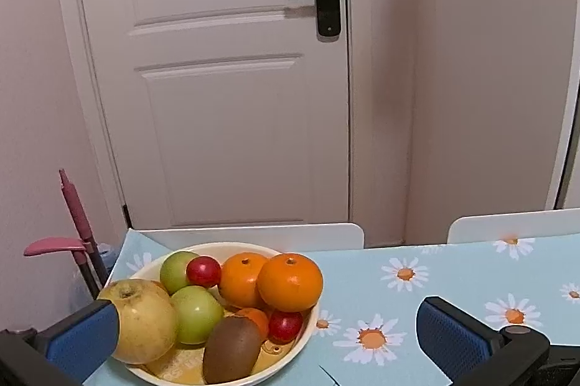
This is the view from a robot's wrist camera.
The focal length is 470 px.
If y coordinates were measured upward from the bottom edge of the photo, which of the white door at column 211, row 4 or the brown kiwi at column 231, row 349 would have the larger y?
The white door
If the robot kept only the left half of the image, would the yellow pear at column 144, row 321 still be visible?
Yes
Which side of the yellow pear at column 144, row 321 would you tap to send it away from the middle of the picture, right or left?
Right
